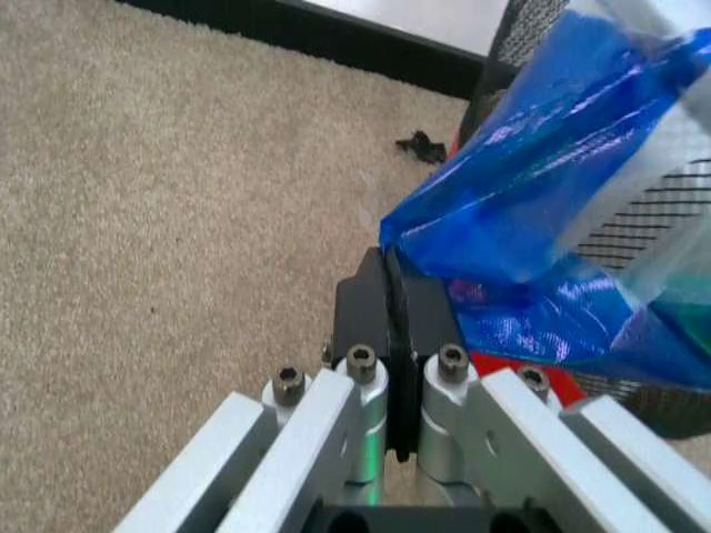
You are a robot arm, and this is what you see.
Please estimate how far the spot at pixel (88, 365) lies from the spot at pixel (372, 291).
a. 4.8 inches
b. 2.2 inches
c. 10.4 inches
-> c.
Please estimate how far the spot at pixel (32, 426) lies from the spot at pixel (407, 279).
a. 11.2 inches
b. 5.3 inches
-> a.
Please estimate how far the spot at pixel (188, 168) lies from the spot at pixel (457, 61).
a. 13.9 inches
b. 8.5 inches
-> a.
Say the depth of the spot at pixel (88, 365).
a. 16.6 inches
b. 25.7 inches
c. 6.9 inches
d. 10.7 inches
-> d.
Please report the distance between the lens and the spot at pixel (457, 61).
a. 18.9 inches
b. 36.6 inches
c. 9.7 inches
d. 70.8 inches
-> a.
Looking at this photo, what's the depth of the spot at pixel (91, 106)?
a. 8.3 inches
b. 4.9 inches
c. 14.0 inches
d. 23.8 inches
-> c.
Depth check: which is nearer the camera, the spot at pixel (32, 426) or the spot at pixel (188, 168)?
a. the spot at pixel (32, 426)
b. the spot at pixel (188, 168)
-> a.
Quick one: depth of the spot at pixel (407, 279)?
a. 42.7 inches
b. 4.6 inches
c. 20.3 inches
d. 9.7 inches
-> b.
